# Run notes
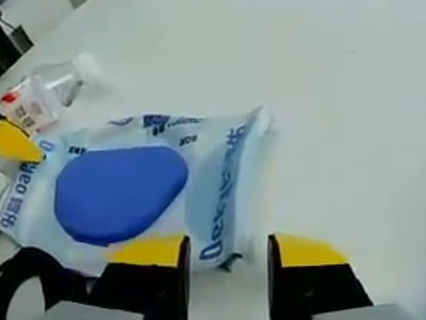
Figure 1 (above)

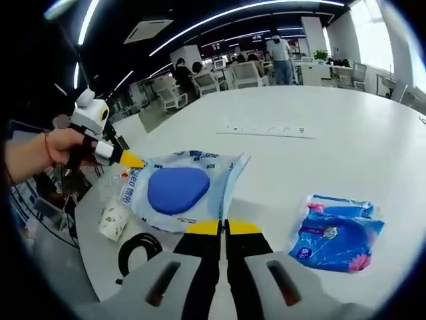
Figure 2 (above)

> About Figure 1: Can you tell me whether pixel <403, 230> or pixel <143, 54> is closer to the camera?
pixel <403, 230>
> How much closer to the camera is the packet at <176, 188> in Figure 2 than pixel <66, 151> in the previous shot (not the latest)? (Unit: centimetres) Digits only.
6.3
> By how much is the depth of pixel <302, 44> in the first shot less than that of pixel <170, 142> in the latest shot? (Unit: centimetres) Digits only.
25.9
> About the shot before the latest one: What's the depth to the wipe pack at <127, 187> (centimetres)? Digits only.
19.0
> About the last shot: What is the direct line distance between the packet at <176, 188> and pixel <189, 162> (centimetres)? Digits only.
4.8
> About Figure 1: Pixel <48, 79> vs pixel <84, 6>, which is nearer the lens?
pixel <48, 79>
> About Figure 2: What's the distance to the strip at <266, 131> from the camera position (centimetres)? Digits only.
36.6
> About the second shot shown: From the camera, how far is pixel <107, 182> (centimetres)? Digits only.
40.2
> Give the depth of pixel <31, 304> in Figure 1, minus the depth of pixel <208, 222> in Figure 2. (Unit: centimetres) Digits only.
7.5
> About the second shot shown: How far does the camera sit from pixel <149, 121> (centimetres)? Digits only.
394.8
